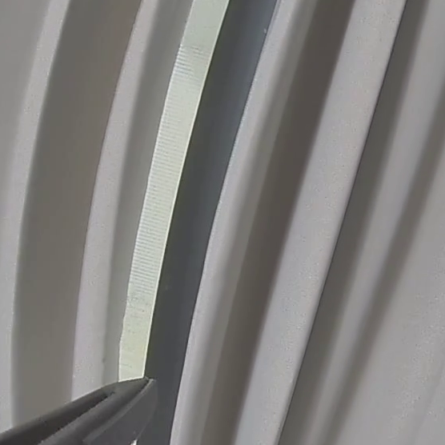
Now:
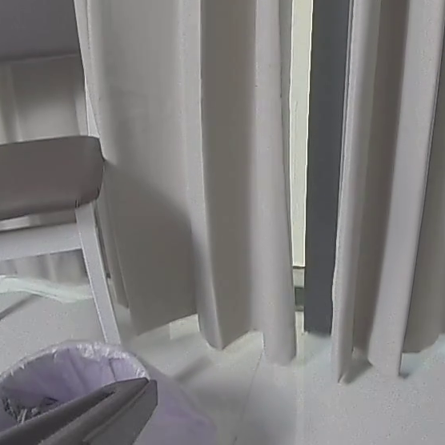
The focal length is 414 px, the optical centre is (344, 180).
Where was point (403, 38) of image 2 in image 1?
[266, 310]
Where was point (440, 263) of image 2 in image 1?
out of view
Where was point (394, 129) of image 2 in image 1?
[240, 410]
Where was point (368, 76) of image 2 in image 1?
[209, 371]
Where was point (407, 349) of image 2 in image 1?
out of view
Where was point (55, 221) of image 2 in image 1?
out of view
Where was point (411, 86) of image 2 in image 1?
[265, 375]
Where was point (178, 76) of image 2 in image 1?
[0, 270]
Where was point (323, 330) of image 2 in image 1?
out of view
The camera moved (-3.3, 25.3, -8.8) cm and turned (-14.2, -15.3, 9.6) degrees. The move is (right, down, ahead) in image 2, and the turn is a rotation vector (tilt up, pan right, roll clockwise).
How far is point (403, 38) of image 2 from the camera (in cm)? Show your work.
Same point in image 1: (266, 310)
Lens distortion: too large to triangulate
Estimated depth ≈ 61.1 cm
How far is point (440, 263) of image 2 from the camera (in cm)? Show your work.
Same point in image 1: out of view, so can't triangulate
Estimated depth ≈ 77.5 cm
